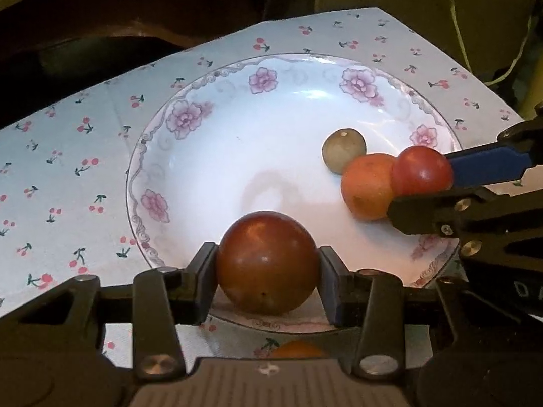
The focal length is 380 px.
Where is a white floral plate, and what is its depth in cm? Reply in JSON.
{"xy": [233, 147], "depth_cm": 22.9}
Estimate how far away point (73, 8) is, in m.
0.30
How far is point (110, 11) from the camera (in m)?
0.31
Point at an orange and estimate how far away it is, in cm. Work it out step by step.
Position in the image: (366, 193)
Endpoints: (366, 220), (368, 154)
Apparent size = √((368 - 366)² + (220 - 154)²) = 66 px
Physical size ≈ 3.3 cm
Depth = focal length × physical size / apparent size = 380 × 3.3 / 66 = 19.0 cm
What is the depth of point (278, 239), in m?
0.14
